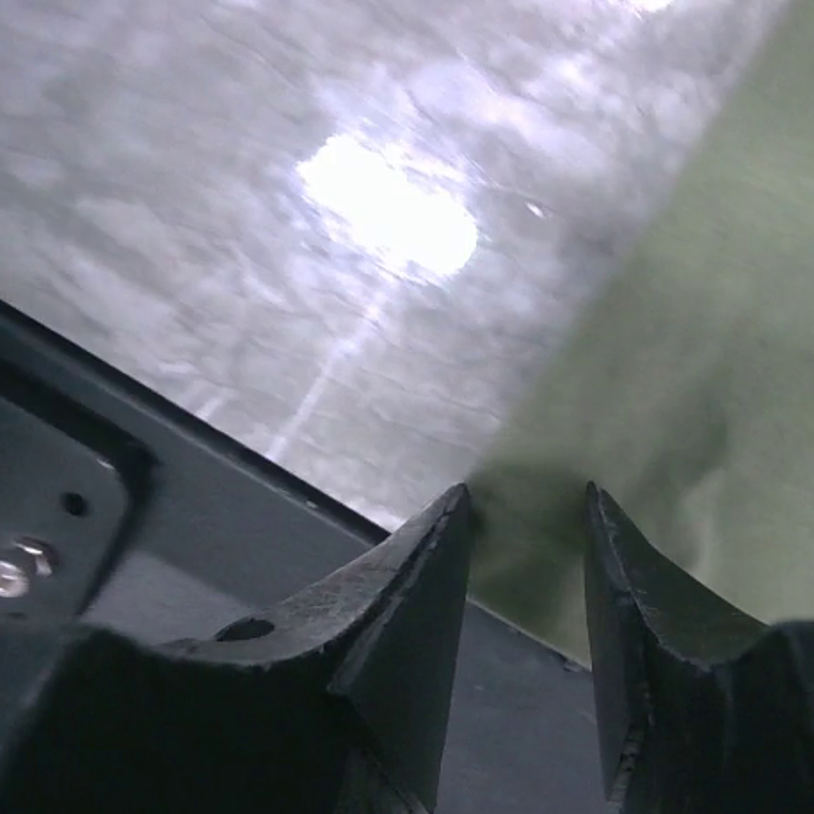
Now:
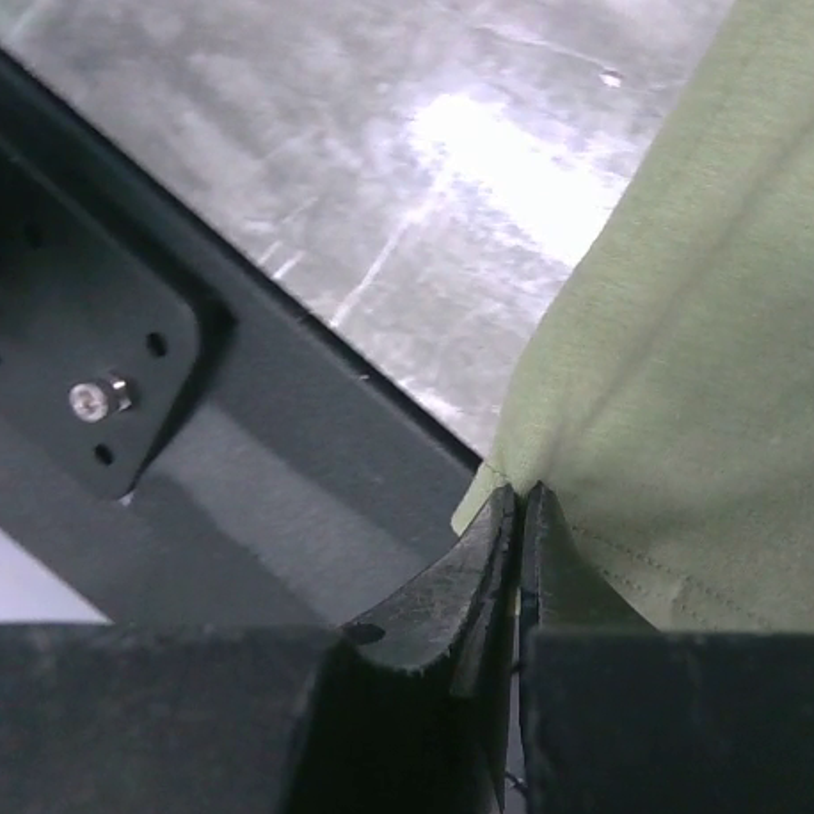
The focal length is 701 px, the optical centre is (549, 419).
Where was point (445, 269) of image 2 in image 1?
[386, 393]
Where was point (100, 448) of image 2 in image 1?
[16, 614]
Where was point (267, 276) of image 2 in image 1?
[191, 414]
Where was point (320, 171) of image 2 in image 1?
[240, 310]
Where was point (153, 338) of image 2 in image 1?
[69, 498]
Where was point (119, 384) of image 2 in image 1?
[35, 551]
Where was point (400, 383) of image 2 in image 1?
[351, 504]
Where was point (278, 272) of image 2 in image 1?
[203, 411]
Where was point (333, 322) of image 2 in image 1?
[270, 455]
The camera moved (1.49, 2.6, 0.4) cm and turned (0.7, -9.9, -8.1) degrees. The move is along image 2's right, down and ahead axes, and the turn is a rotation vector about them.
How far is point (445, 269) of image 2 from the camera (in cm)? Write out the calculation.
Same point in image 1: (386, 393)
Lens distortion: small
Corrected for the turn = (386, 393) rotated by (-0.7, 9.9, 8.1) degrees = (514, 388)
Disparity in y = 388 - 269 = 119 px
Pixels from centre = 388 - 419 = -31 px
Depth = (focal length * move down - pixels from centre * move ahead) / disparity = (701 * 2.6 - (-31) * 0.4) / 119 = (1822.6 - (-12.4)) / 119 = 1835 / 119 = 15.4 cm
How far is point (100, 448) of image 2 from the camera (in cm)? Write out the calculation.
Same point in image 1: (16, 614)
Lens distortion: too large to triangulate
Estimated depth ≈ 18.8 cm
